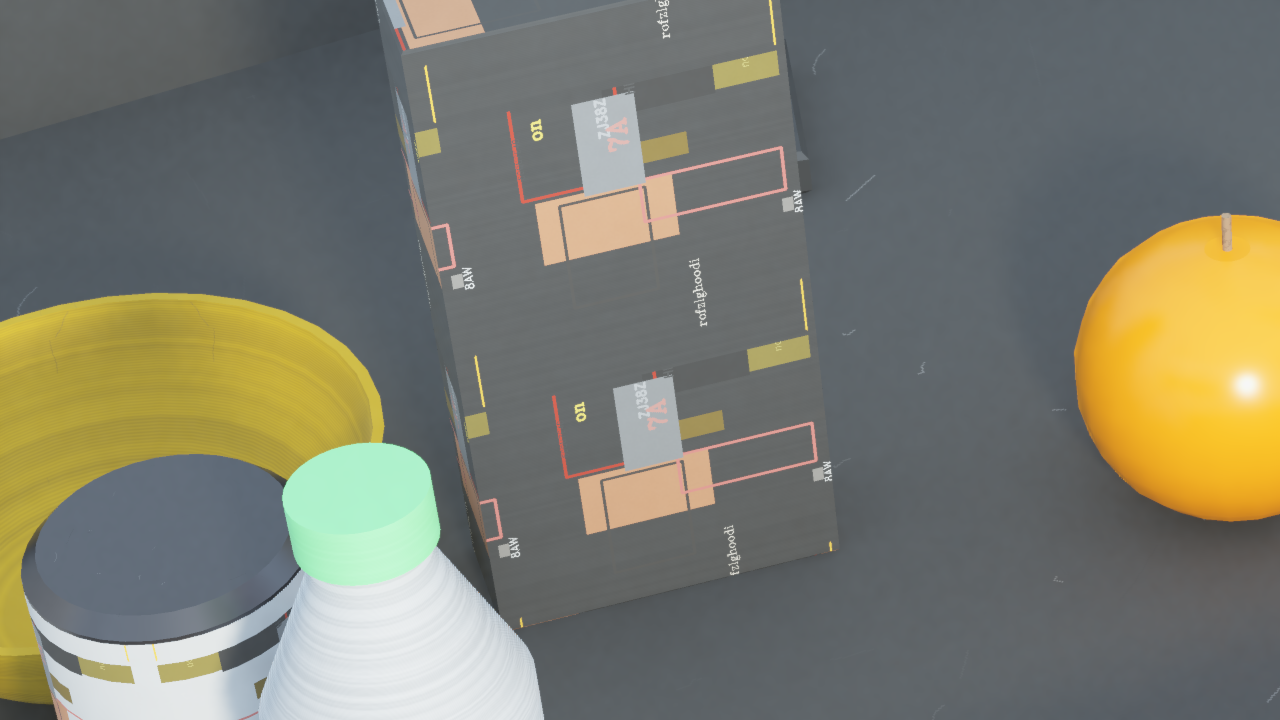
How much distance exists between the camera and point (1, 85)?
1.23 meters

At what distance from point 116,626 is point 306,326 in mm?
226

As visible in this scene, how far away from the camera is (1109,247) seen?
1121 millimetres

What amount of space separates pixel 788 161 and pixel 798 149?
20.8cm

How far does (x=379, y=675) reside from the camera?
77.2 cm

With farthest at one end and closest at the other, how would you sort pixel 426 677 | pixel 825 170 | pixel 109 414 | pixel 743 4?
pixel 825 170
pixel 109 414
pixel 743 4
pixel 426 677

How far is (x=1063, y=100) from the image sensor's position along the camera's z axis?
46.81 inches

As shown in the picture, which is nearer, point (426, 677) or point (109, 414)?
point (426, 677)

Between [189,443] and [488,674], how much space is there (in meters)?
0.30

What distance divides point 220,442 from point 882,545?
18.8cm

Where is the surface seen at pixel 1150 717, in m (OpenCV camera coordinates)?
(0.126, 0.089, 0.952)

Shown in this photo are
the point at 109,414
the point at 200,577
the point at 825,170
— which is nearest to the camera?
the point at 200,577

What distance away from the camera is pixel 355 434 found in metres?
1.03

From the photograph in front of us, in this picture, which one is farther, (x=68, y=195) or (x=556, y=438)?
(x=68, y=195)

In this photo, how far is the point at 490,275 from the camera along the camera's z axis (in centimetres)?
94.6

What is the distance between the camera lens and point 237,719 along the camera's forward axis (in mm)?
849

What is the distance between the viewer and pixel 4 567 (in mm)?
1049

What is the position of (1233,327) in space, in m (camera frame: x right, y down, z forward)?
(0.149, -0.008, 0.965)

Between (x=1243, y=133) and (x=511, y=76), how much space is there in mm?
325

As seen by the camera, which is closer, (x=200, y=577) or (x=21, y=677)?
(x=200, y=577)

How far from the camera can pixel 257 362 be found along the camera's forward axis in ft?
3.48

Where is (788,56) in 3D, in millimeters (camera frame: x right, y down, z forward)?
(47, -95, 1204)

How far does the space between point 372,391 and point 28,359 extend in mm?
111
